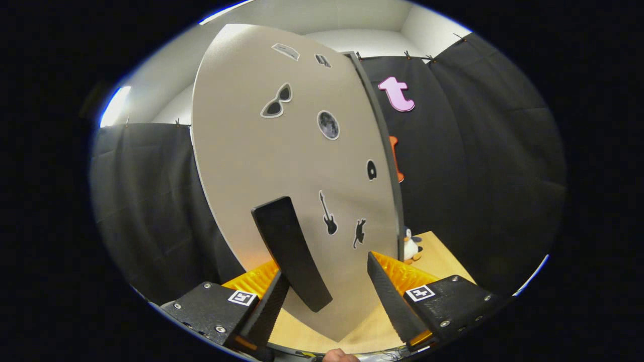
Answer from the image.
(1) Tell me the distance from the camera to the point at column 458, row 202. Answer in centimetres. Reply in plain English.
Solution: Estimated at 71.4 centimetres.
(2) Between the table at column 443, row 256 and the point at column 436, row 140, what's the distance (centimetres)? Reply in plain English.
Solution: Roughly 66.7 centimetres.
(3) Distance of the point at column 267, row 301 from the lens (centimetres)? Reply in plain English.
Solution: Around 7.3 centimetres.
